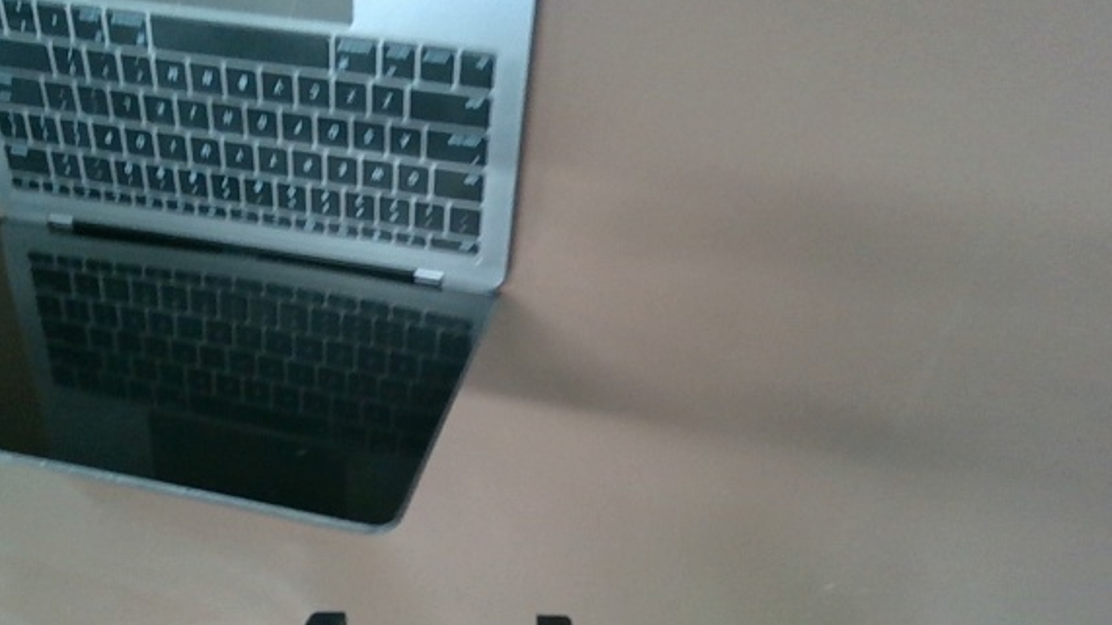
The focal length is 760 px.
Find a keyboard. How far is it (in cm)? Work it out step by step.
Pixel: (353, 137)
Opposite edges: (211, 217), (236, 26)
Size in pixels = √((236 − 211)² + (217 − 26)²) = 193 px
True size ≈ 10.1 cm
Distance = focal length × true size / size in pixels = 760 × 10.1 / 193 = 39.8 cm
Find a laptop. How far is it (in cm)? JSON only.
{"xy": [248, 117], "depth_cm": 38.7}
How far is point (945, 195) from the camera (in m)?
0.358
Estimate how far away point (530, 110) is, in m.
0.371
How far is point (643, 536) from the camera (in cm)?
48.4
